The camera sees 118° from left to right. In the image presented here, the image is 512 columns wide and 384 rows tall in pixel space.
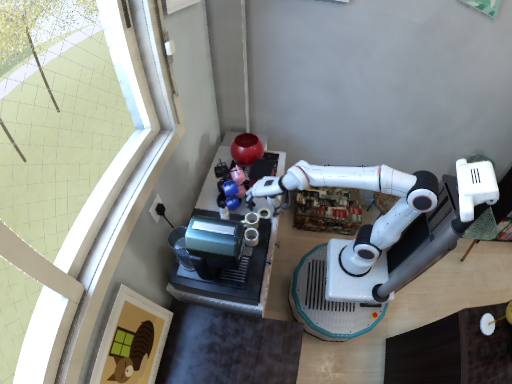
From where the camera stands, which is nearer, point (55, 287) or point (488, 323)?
point (55, 287)

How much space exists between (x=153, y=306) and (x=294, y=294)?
0.818 meters

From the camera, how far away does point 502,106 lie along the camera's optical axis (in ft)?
3.297

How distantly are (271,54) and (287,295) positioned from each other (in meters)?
1.496

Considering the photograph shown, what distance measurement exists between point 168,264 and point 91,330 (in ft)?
1.803

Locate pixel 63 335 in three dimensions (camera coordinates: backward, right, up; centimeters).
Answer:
(-41.2, -48.1, -35.9)

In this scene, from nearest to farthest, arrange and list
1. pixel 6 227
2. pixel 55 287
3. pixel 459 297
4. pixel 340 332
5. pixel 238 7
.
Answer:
pixel 6 227, pixel 55 287, pixel 238 7, pixel 340 332, pixel 459 297

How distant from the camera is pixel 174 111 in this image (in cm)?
89.1

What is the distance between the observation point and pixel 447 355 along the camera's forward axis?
681 millimetres

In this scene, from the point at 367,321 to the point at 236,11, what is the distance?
178.3 cm

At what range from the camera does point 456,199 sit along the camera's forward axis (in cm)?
62.0

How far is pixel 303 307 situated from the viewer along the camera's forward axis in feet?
4.154

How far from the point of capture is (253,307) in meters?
0.854

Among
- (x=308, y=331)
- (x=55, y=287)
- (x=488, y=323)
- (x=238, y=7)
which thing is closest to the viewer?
(x=55, y=287)

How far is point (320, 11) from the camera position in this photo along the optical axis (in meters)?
0.975

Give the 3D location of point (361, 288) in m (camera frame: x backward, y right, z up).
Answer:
(-0.961, 0.461, -0.422)

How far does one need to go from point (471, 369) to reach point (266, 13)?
1.854 metres

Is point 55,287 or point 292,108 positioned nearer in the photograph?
point 55,287

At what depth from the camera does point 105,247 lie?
60.2 cm

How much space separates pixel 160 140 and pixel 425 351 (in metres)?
1.568

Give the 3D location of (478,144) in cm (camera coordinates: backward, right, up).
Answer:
(-128.8, 164.6, 35.1)

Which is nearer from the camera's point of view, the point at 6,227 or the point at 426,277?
the point at 6,227

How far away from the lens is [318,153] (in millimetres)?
1707
